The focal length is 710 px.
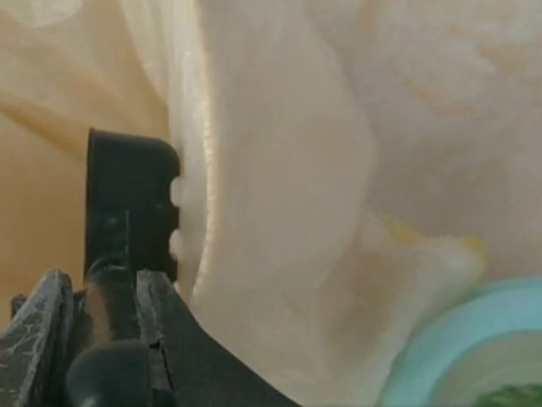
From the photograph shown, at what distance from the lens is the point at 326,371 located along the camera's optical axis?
25.7 cm

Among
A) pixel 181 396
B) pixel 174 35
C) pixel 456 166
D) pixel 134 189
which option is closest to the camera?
pixel 181 396

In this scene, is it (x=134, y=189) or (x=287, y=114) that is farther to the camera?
(x=287, y=114)

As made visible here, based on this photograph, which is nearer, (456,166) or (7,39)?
(7,39)

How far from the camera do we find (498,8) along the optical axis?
53.4 centimetres

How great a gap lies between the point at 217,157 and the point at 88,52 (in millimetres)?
179

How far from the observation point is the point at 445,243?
35.2 centimetres

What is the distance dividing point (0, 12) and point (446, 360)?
247mm

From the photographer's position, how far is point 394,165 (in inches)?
20.19

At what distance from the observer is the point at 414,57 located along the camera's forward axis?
1.780ft

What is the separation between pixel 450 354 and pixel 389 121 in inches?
11.17

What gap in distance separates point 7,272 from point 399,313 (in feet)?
0.76

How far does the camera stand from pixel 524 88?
19.78 inches

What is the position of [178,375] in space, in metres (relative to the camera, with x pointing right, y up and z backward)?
(-0.012, -0.022, -0.090)

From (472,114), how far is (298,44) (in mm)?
261

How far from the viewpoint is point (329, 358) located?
0.858ft

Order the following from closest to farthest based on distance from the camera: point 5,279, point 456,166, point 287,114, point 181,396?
point 181,396 < point 287,114 < point 5,279 < point 456,166

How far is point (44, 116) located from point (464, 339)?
24.2 cm

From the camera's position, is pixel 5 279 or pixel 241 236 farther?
pixel 5 279

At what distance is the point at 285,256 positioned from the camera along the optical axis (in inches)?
9.33

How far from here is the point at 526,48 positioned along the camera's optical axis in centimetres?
51.3

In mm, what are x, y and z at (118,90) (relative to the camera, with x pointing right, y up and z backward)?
(-82, 61, -368)

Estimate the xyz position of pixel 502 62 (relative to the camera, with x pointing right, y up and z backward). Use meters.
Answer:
(0.154, 0.097, -0.515)
